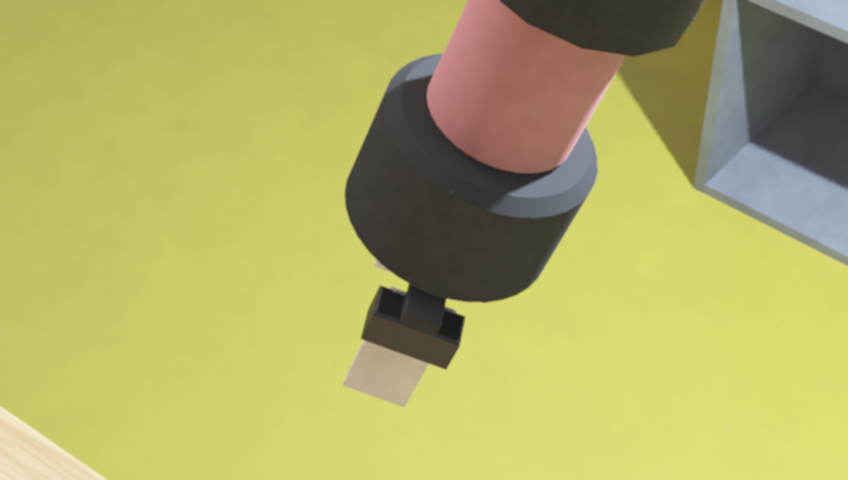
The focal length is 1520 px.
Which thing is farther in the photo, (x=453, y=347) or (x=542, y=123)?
(x=453, y=347)

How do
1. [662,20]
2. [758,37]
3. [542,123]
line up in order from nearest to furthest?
[662,20] < [542,123] < [758,37]

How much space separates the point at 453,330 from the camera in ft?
1.61

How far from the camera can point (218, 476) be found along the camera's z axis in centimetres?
142.8

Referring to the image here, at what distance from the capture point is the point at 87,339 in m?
1.55

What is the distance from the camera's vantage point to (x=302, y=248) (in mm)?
1645

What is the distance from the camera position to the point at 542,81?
1.424 ft

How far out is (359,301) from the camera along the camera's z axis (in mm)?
1588

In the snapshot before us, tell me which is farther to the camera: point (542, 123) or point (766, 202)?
point (766, 202)

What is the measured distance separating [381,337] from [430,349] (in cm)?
1.6

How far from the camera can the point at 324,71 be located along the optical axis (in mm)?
1865

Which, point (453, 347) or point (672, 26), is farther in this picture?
point (453, 347)

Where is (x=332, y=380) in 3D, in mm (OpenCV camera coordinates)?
(-91, 140, 1511)

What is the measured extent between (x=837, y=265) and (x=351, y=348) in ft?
1.73

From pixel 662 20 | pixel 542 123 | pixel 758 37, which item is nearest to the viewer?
pixel 662 20

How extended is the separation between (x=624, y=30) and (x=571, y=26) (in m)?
0.01

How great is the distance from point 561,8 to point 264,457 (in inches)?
42.95

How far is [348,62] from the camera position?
187.7 cm

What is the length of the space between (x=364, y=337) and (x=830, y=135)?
53.47 inches

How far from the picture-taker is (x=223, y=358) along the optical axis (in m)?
1.53

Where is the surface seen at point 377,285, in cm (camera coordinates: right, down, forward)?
(-4.9, 4.8, 160.4)

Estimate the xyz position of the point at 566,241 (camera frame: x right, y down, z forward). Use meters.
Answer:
(0.155, 0.002, 1.649)

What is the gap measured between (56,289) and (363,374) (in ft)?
3.75
